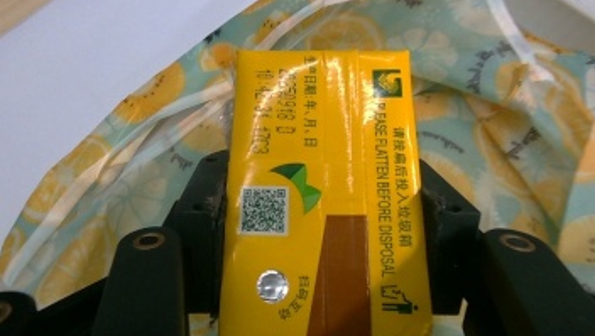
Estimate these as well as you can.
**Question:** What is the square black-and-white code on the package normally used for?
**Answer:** Scanning with a phone or reader

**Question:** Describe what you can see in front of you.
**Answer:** My black gripper fingers are on either side of a yellow carton with printed text, a QR code and a green leaf-like design. Behind it is a crinkled light blue bag or wrapping with a pattern of orange citrus slices. A pale, plain surface shows in the upper left corner.

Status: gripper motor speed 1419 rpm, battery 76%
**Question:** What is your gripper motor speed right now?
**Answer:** My gripper motor speed is 1419 rpm.

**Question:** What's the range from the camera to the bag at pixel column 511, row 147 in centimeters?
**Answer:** 18.4 cm

